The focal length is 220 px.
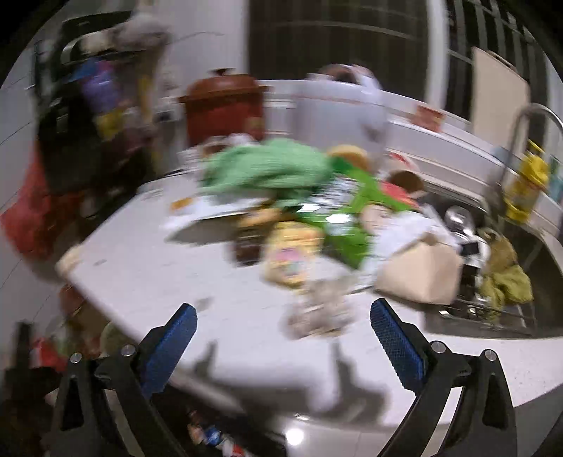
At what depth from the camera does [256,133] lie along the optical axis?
0.415 metres

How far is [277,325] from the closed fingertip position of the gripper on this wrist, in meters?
0.062

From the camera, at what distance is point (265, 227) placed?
23.5 centimetres

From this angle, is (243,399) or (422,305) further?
(422,305)

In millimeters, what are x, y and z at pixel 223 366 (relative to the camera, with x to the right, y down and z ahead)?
(-48, 99, 150)

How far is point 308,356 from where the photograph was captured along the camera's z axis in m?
0.158

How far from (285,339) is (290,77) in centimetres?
70.7

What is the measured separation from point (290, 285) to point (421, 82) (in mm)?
692

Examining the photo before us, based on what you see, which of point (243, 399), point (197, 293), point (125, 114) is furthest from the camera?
point (125, 114)

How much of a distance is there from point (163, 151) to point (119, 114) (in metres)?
0.311

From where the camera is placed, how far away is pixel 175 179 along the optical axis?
41.8cm

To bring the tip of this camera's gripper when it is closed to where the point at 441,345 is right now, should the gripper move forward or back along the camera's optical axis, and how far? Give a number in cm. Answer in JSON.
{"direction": "back", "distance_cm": 6.8}

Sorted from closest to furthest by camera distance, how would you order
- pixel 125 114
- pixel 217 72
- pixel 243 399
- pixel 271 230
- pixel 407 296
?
pixel 243 399 → pixel 407 296 → pixel 271 230 → pixel 217 72 → pixel 125 114

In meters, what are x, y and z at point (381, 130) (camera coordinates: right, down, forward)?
(0.172, -0.200, 0.314)

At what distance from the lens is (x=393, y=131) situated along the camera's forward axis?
45.6cm

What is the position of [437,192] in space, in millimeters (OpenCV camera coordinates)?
(367, -122, 409)

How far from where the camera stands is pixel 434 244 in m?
0.191

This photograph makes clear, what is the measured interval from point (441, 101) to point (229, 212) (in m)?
0.674

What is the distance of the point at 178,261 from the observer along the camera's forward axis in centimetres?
23.7

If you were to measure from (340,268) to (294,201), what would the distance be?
0.287ft

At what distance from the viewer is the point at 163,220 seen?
30.1cm

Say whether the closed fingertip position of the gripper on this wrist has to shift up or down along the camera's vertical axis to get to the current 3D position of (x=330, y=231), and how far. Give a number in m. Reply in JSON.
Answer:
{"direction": "up", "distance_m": 0.049}

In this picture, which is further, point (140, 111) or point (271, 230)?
point (140, 111)

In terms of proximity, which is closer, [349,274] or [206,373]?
[206,373]

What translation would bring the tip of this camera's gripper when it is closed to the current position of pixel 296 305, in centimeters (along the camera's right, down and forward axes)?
(1.1, 2.1, 6.7)

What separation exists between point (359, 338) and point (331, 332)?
2.6cm

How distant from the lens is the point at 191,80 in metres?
0.501
